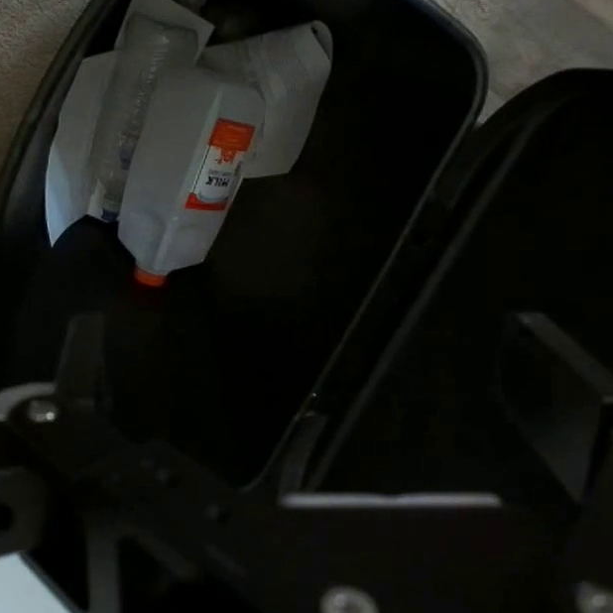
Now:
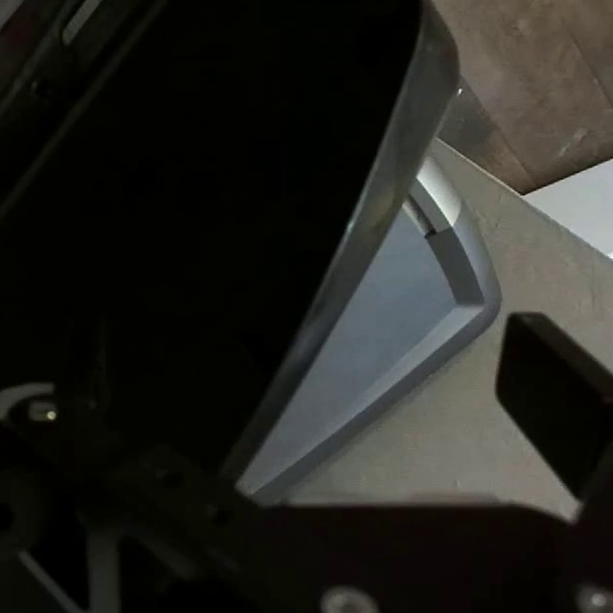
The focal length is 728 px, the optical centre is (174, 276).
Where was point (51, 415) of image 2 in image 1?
on the gripper
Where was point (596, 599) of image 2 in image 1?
on the gripper
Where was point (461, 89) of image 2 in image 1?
out of view
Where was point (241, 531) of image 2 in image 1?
on the gripper
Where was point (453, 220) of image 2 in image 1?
out of view
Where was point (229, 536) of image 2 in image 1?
on the gripper
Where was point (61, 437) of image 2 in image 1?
on the gripper
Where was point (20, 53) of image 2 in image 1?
[386, 213]
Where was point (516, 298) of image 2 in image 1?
out of view
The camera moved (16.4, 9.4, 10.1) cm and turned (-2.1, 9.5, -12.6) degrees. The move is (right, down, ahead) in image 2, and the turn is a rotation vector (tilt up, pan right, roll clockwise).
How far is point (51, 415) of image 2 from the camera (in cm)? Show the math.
Match in image 1: it moves with the camera, so can't triangulate
Depth by eye ≈ 11.3 cm
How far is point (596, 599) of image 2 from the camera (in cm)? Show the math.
Match in image 1: it moves with the camera, so can't triangulate
Depth by eye ≈ 7.1 cm
